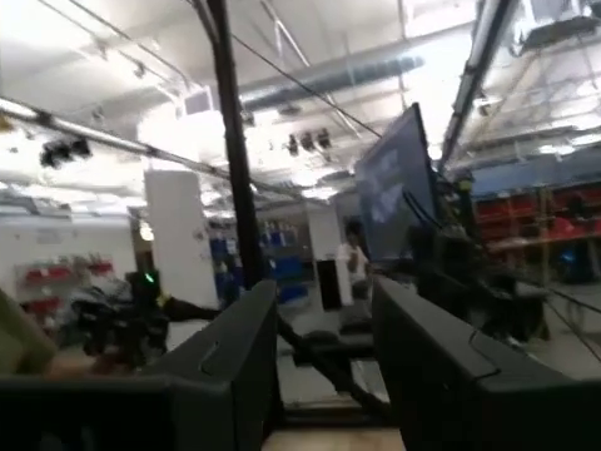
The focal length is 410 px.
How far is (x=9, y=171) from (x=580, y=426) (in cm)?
537.7

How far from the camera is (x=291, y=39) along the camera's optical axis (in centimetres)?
324.7

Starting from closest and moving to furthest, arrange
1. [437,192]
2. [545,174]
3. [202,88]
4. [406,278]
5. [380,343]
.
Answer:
[380,343], [406,278], [437,192], [202,88], [545,174]

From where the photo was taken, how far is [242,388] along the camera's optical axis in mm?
65

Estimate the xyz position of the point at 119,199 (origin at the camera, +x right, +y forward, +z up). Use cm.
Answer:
(-234.7, 517.0, 33.2)

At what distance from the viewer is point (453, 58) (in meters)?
3.203

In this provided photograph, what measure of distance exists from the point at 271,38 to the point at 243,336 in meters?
3.491

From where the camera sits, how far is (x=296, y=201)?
486.1cm

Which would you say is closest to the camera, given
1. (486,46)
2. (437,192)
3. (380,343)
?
(380,343)

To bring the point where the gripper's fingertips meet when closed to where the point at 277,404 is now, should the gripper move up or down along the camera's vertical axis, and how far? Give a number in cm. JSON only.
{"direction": "down", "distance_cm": 33.8}

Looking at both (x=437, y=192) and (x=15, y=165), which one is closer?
(x=437, y=192)

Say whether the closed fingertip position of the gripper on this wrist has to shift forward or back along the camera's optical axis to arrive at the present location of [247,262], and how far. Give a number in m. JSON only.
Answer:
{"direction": "forward", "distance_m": 0.700}

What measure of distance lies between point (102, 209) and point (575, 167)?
569.3 cm

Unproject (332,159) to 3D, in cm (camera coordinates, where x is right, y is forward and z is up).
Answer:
(37.3, 486.2, 77.9)

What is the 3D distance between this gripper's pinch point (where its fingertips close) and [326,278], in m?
2.148

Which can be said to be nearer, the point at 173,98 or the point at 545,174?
the point at 173,98

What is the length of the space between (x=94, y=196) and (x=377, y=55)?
3.836 metres

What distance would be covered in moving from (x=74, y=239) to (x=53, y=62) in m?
2.559

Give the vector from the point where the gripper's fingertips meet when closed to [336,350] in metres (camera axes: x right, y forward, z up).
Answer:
(0.090, 1.007, -0.322)

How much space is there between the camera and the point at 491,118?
14.718 feet

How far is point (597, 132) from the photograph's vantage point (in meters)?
4.722

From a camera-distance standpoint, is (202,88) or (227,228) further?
(227,228)

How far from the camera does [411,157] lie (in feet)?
3.565

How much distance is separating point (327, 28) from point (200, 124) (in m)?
1.584

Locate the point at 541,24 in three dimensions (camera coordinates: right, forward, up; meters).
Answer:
(1.704, 2.933, 1.424)

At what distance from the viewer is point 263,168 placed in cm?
465.0

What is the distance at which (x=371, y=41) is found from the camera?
11.443 feet
